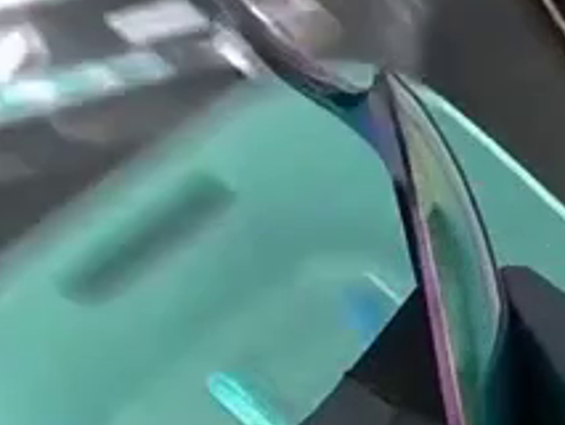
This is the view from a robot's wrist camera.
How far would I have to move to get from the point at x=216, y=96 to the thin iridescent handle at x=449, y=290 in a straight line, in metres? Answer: approximately 0.331 m
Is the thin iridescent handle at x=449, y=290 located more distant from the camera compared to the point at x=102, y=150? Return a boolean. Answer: false
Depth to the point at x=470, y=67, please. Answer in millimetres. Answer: approximately 405 mm
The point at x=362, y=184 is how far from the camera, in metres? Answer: approximately 0.311 m
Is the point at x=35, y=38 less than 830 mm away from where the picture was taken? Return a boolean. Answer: true
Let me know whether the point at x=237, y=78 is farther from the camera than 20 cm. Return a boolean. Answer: true
